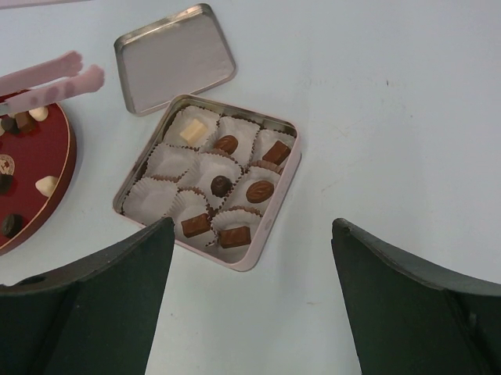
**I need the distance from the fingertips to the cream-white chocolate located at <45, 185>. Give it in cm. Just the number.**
41.1

